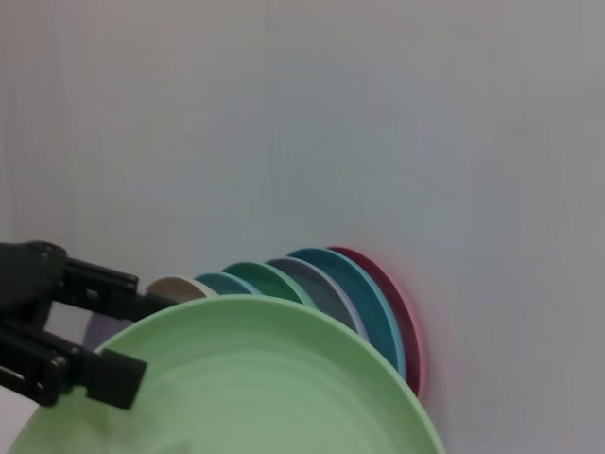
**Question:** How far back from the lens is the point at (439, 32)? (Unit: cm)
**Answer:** 45.3 cm or so.

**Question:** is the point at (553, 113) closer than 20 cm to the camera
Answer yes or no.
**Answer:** No.

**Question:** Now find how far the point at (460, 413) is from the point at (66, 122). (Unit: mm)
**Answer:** About 672 mm apart.

